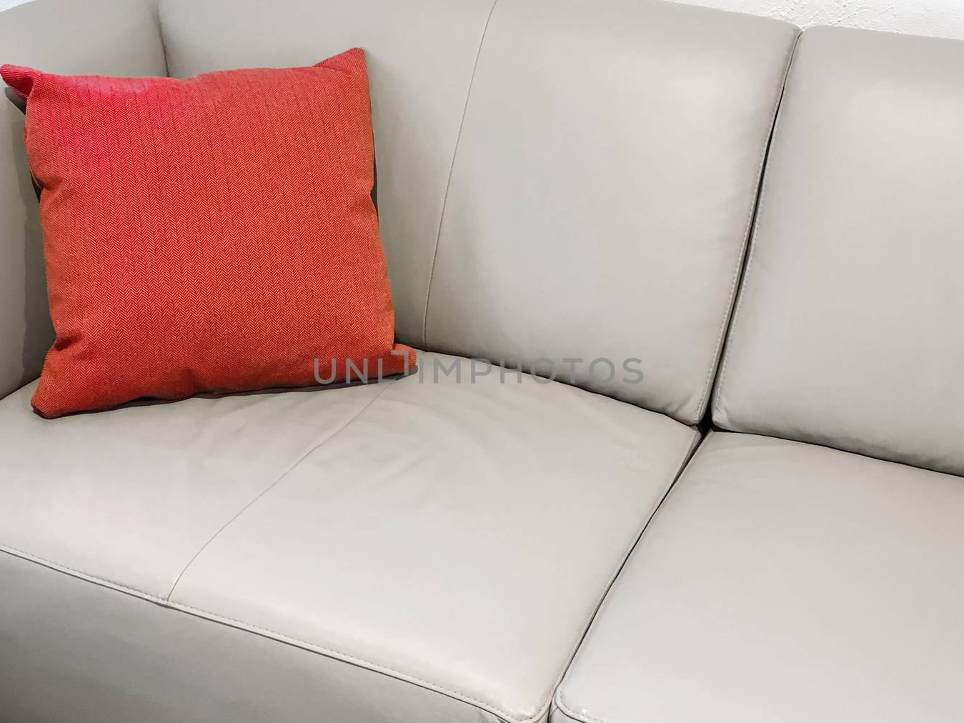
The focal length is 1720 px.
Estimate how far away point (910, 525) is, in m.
1.957
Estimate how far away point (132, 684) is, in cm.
189.9
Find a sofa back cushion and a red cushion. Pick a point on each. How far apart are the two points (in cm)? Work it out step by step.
Sofa back cushion: at (519, 149), depth ≈ 219.1 cm
Red cushion: at (206, 231), depth ≈ 206.1 cm
Offset in the image plane ≈ 39.5 cm
Depth offset = 219.1 − 206.1 = 13.0 cm
Total distance = √(offset in the image plane² + depth offset²) = √(39.5² + 13.0²) = 41.6 cm
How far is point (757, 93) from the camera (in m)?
2.117
